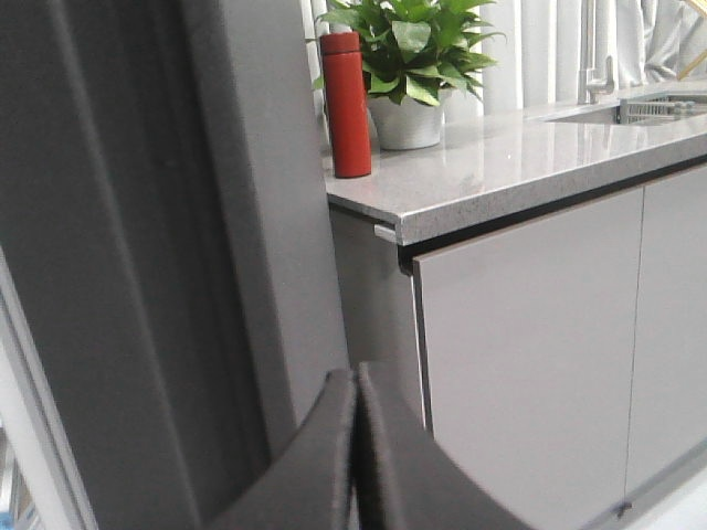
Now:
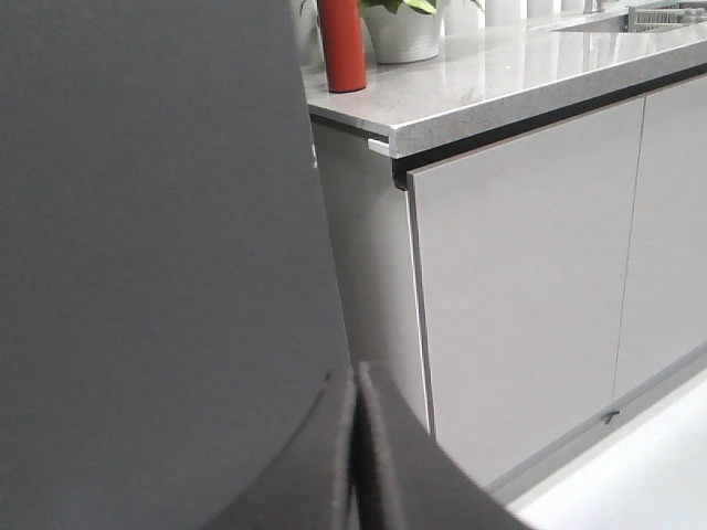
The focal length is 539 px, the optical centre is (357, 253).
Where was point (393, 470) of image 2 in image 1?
on the gripper
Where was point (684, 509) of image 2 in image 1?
out of view
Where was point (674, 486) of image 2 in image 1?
out of view
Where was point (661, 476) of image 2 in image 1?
out of view
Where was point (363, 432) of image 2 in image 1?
on the gripper
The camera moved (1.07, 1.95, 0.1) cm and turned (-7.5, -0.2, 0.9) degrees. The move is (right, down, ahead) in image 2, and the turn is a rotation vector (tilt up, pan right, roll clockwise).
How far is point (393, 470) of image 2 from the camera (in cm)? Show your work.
In image 1: it moves with the camera, so can't triangulate
Estimated depth ≈ 7.4 cm
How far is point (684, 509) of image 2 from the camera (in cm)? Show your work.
In image 1: out of view, so can't triangulate
Estimated depth ≈ 109.6 cm
